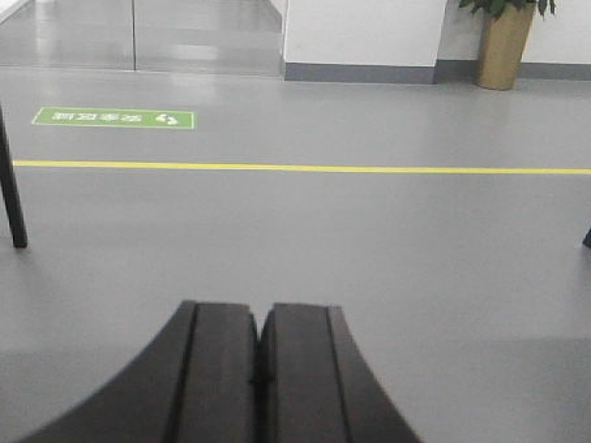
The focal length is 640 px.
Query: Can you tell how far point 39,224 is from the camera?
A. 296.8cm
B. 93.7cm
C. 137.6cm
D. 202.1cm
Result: D
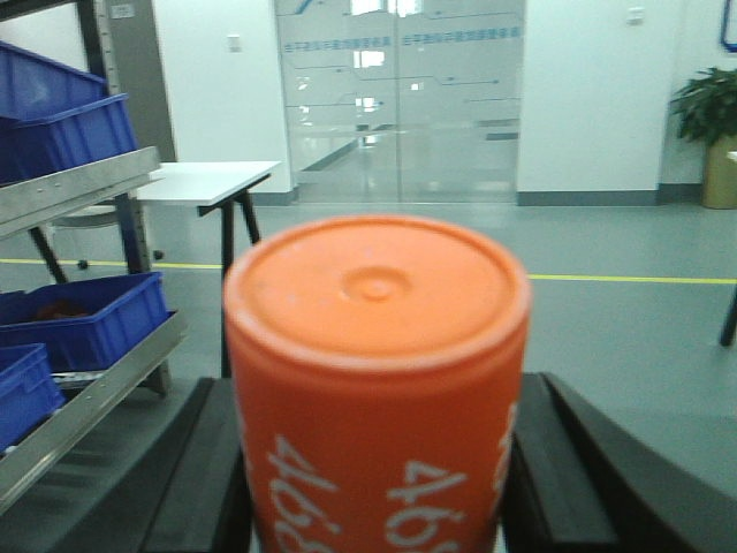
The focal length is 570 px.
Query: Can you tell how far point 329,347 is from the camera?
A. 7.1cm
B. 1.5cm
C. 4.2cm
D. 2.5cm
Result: A
